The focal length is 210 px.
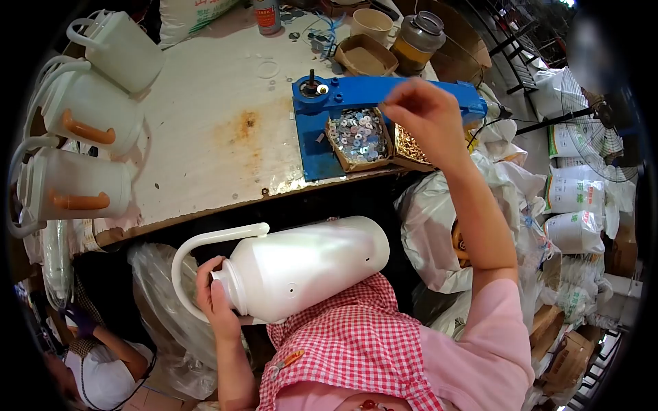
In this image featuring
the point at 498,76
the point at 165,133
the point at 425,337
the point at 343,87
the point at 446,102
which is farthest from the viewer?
the point at 498,76

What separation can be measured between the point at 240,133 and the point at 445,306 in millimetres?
796

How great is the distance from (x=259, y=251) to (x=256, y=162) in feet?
0.684

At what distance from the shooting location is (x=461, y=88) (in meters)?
0.287

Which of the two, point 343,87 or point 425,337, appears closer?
point 425,337

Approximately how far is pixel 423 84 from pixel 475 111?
0.198 metres

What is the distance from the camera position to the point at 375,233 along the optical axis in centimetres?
43.1

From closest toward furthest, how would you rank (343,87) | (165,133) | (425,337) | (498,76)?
(425,337) → (343,87) → (165,133) → (498,76)

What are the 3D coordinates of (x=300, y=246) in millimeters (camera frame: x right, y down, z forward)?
(-46, 53, 338)

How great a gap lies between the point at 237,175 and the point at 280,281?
252 mm

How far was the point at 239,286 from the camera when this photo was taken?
0.919 feet

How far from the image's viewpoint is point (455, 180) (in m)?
0.241

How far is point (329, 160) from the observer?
1.385ft

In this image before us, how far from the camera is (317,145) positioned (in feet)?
1.372

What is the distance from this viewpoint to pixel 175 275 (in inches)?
11.80

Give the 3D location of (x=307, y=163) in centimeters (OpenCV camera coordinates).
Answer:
(-4.4, -10.0, 41.7)

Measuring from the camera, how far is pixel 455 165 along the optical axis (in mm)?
220

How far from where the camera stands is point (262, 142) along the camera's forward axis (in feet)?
1.376

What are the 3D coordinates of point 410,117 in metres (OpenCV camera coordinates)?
(0.091, -0.108, 0.207)

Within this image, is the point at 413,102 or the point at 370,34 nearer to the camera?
the point at 413,102

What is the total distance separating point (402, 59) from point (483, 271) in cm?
51.5

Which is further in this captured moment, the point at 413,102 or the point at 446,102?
the point at 413,102

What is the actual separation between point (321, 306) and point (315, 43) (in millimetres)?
655
